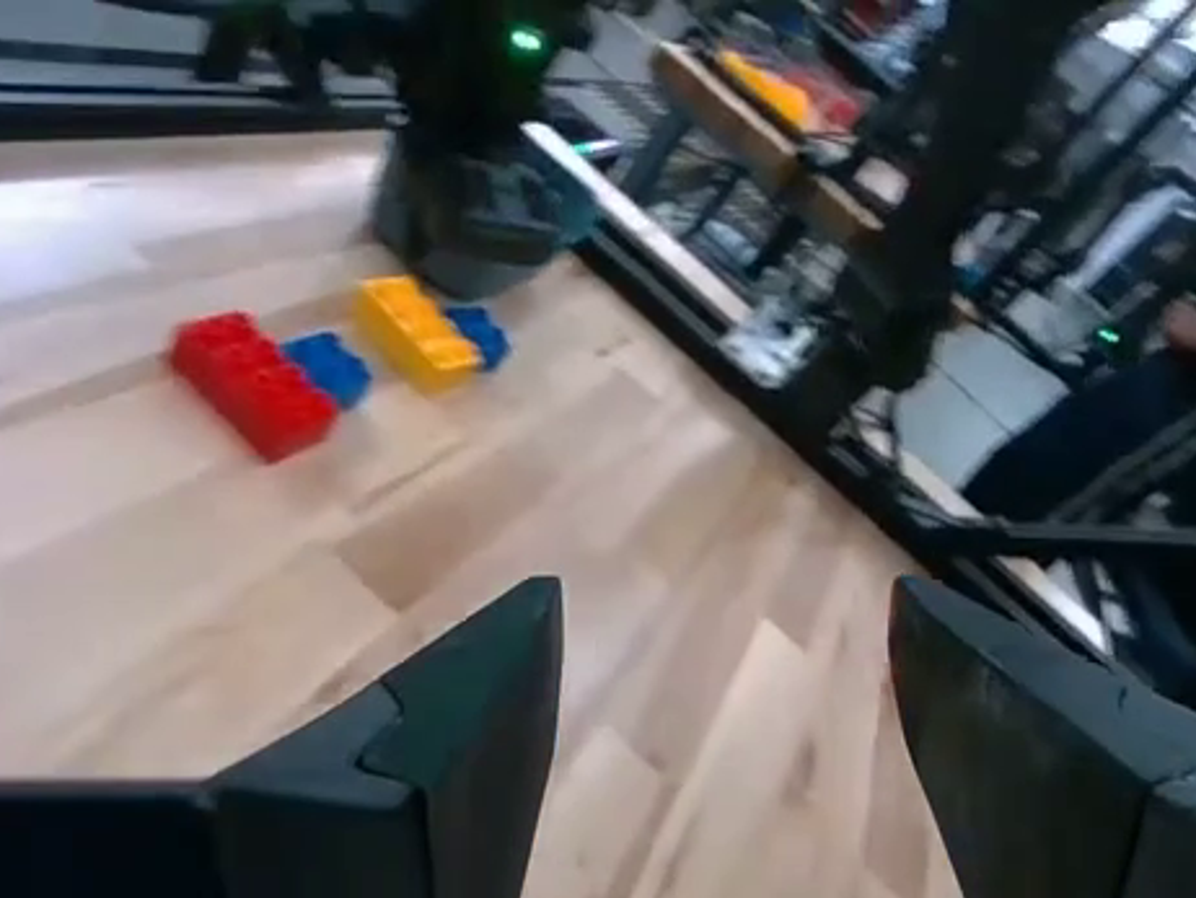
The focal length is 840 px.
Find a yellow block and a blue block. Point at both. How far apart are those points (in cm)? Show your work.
Yellow block: at (402, 324), depth: about 41.8 cm
Blue block: at (317, 350), depth: about 36.5 cm
Difference across the image: about 3.0 cm
Depth difference = 41.8 - 36.5 = 5.3 cm
Distance = sqrt(difference across the image^2 + depth difference^2) = sqrt(3.0^2 + 5.3^2) = 6.1 cm
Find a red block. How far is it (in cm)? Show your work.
Location: (257, 389)
Edges: (193, 325), (312, 444)
Span in the image = sqrt((312 - 193)^2 + (444 - 325)^2) = 168 px
Actual span: about 6.5 cm
Depth = focal length * actual span / span in the image = 840 * 6.5 / 168 = 32.5 cm
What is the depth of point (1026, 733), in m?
0.075
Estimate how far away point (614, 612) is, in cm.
39.7
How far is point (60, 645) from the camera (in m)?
0.242
